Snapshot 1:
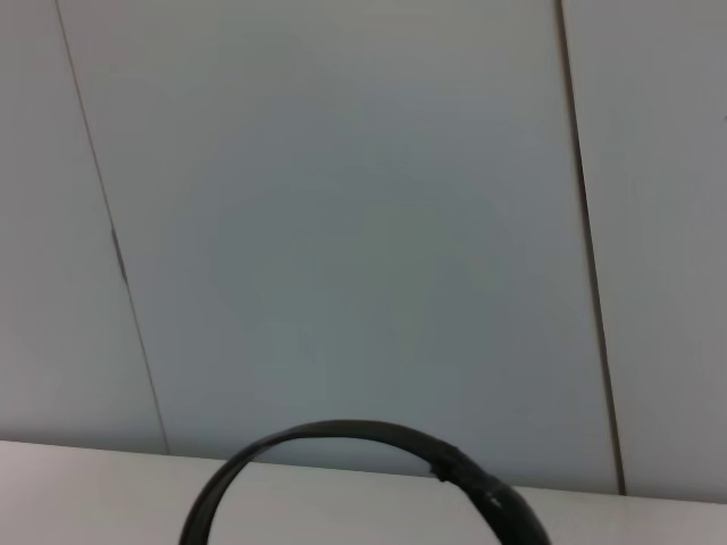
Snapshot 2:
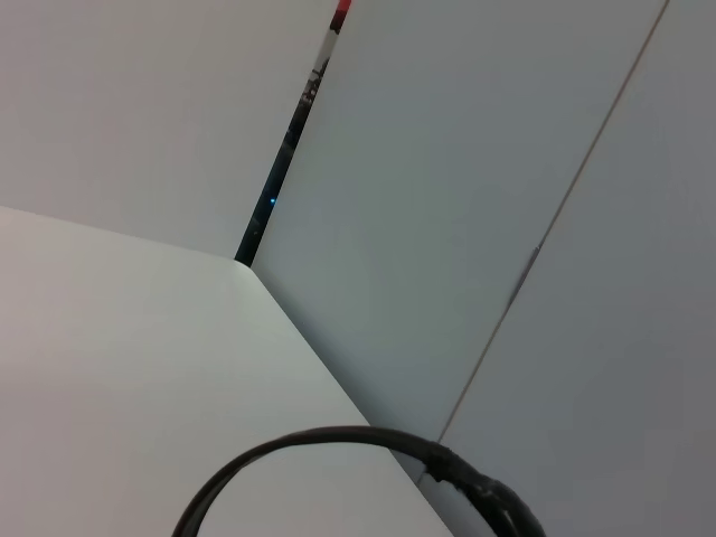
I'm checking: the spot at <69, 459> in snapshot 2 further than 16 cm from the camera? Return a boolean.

true

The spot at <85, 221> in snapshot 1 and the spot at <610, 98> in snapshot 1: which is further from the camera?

the spot at <85, 221> in snapshot 1

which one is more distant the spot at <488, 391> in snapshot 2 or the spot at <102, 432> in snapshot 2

the spot at <488, 391> in snapshot 2

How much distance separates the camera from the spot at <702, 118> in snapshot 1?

approximately 35.9 cm

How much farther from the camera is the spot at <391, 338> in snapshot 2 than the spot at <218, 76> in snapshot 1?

9.8 cm

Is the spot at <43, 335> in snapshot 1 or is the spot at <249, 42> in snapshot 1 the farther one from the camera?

the spot at <43, 335> in snapshot 1

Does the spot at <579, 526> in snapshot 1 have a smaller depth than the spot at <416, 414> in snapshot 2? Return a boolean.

true

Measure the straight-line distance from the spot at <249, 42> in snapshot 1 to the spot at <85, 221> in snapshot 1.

approximately 23.5 cm

